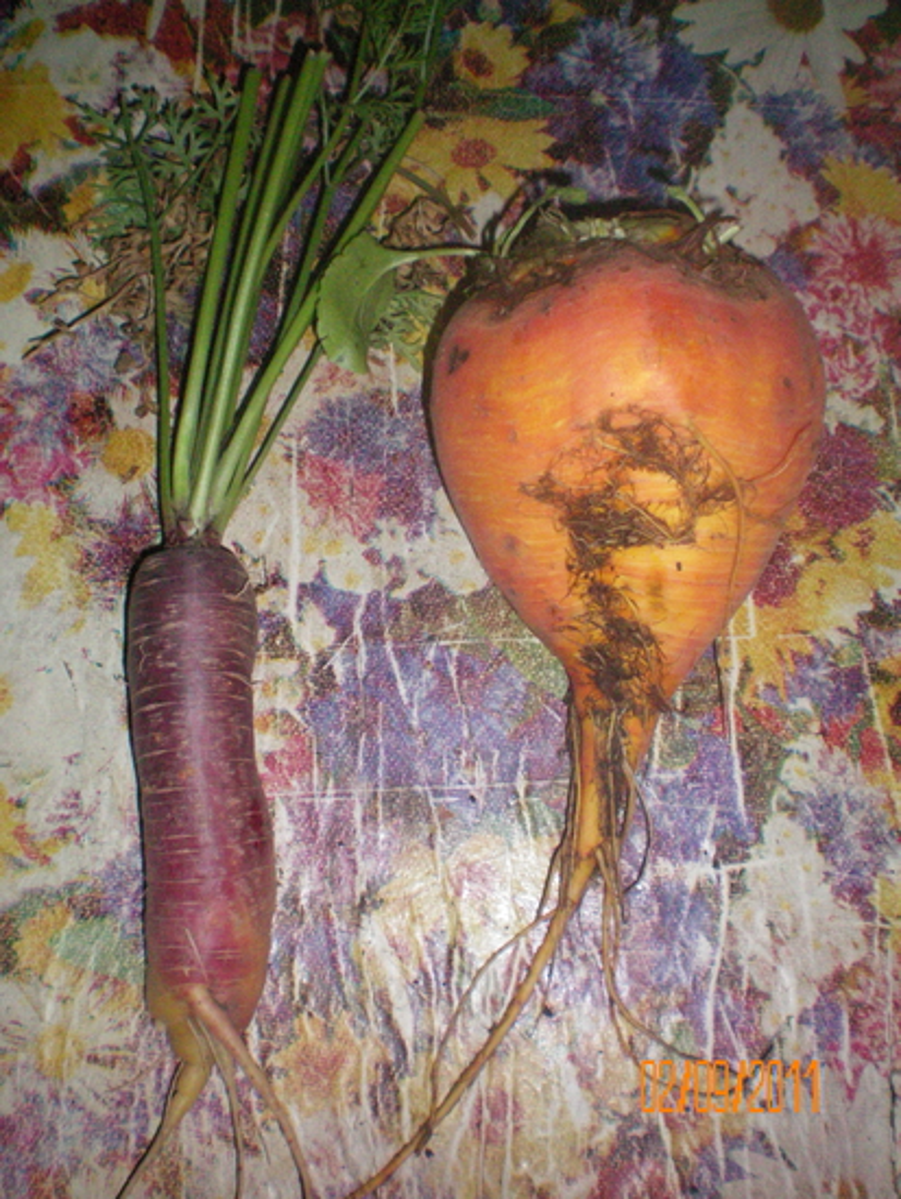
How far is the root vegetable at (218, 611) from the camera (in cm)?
39.3
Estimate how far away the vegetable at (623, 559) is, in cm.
35.2
